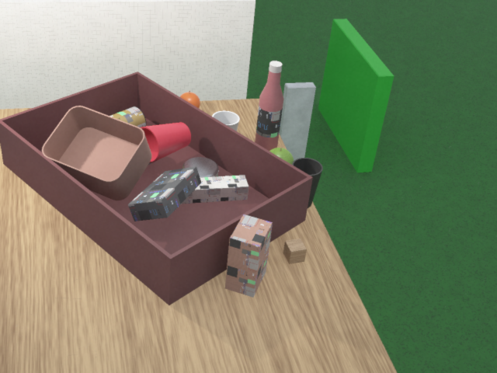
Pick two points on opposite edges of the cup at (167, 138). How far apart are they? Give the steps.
Actual size ≈ 7.0 cm
Edge pixels: (163, 124), (171, 153)
Apparent size = sqrt((171 - 163)^2 + (153 - 124)^2) = 30 px
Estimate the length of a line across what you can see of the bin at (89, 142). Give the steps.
Actual size ≈ 21.3 cm
Edge pixels: (58, 123), (140, 175)
Apparent size = sqrt((140 - 58)^2 + (175 - 123)^2) = 97 px
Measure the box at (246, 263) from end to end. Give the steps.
Actual size ≈ 15.2 cm
Edge pixels: (242, 293), (253, 217)
Apparent size = sqrt((253 - 242)^2 + (293 - 217)^2) = 77 px
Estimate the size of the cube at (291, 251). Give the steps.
Actual size ≈ 4.8 cm
Edge pixels: (283, 253), (305, 249)
Apparent size = sqrt((305 - 283)^2 + (253 - 249)^2) = 22 px
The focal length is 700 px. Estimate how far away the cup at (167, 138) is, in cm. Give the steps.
Distance = focal length * actual size / apparent size = 700 * 7.0 / 30 = 163.3 cm
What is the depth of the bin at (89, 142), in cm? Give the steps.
Distance = focal length * actual size / apparent size = 700 * 21.3 / 97 = 153.7 cm
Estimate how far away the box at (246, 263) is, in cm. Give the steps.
Distance = focal length * actual size / apparent size = 700 * 15.2 / 77 = 138.2 cm
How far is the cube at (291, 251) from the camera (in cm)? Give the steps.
Distance = focal length * actual size / apparent size = 700 * 4.8 / 22 = 152.7 cm
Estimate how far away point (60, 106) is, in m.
1.679
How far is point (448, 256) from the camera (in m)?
2.946
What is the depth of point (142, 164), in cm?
151.9
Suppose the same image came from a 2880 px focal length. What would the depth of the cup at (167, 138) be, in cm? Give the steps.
Distance = focal length * actual size / apparent size = 2880 * 7.0 / 30 = 672.0 cm
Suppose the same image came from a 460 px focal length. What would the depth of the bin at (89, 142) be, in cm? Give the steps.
Distance = focal length * actual size / apparent size = 460 * 21.3 / 97 = 101.0 cm
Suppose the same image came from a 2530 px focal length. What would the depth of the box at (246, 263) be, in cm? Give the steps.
Distance = focal length * actual size / apparent size = 2530 * 15.2 / 77 = 499.4 cm
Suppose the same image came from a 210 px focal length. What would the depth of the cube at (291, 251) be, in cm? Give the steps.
Distance = focal length * actual size / apparent size = 210 * 4.8 / 22 = 45.8 cm
